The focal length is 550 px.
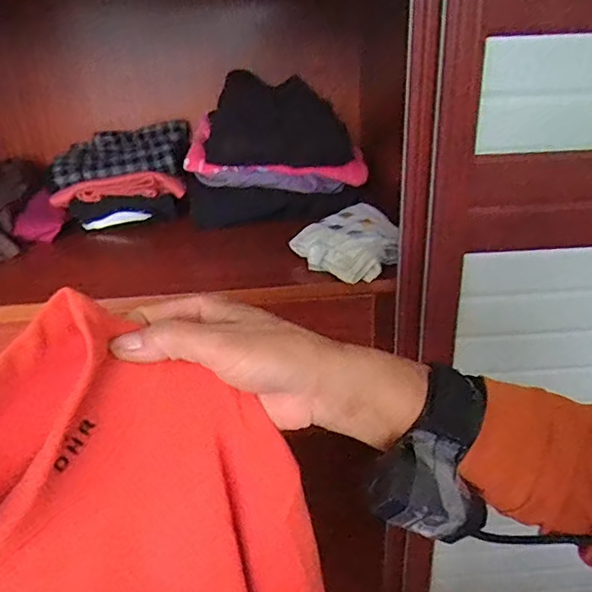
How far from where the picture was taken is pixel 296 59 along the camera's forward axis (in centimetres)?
111.7

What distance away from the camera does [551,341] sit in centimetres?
78.3

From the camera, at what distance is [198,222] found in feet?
3.486

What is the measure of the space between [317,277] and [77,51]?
2.482 ft

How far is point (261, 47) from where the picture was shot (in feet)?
3.767

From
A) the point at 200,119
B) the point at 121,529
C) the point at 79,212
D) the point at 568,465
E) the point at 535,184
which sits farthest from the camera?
the point at 200,119

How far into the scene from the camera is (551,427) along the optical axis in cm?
33.1

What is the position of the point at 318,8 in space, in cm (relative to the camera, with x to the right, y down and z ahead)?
(4.1, -53.1, 101.9)

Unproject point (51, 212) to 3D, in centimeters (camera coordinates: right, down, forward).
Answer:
(-44.4, -15.1, 100.1)

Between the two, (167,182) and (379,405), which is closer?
(379,405)

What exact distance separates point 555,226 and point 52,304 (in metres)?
0.712

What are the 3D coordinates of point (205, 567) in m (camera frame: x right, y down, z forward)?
(-0.053, 0.159, 0.323)

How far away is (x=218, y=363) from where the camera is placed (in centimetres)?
28.5

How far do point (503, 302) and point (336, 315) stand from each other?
237mm

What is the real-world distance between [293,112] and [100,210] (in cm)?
41.6

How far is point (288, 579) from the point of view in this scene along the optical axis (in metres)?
0.357

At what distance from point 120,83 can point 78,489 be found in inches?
43.13

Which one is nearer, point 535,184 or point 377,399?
point 377,399

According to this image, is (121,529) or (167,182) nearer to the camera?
(121,529)

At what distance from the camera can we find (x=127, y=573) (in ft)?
0.969

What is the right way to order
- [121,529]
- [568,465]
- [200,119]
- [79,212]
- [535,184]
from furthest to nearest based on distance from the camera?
[200,119]
[79,212]
[535,184]
[568,465]
[121,529]

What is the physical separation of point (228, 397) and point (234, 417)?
0.013 meters

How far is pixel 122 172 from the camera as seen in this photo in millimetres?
1038
